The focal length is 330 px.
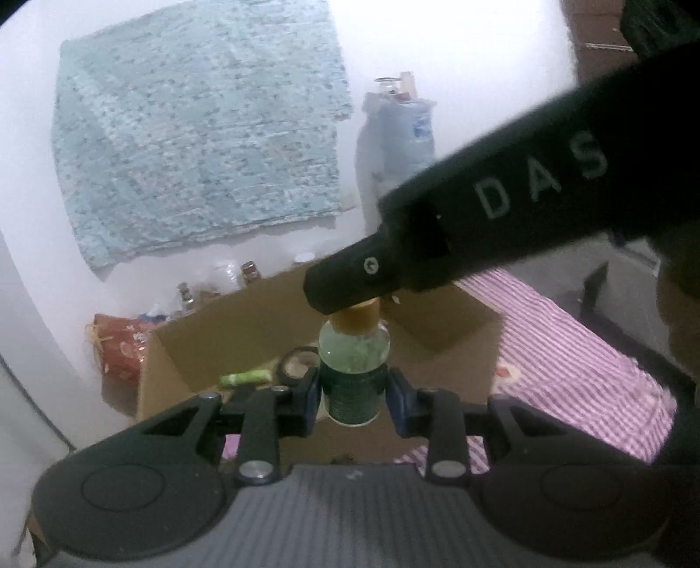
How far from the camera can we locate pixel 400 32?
4.305ft

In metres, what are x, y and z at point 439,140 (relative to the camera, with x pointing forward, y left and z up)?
(1.667, -0.488, 0.877)

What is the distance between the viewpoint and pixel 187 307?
1339 mm

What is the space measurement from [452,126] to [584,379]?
176.7 cm

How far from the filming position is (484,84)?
5.315 ft

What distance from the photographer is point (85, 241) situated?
1045 millimetres

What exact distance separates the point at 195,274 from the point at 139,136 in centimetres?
69.7

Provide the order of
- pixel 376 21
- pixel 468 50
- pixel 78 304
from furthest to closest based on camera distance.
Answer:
pixel 468 50 > pixel 376 21 > pixel 78 304

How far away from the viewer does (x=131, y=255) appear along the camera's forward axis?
1209mm

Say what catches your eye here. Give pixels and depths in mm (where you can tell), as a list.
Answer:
- checked cloth [568, 362]: 318 mm
- open cardboard box [450, 344]

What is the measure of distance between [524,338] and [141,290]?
1507 millimetres

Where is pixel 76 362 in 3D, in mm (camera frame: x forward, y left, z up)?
(764, 900, -220)

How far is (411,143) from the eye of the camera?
1.39m

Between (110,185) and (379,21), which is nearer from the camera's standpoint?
(110,185)

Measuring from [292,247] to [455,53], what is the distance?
149.0 cm

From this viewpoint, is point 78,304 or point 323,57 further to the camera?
point 323,57

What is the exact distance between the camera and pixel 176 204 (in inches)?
48.83

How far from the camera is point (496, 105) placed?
172.2cm
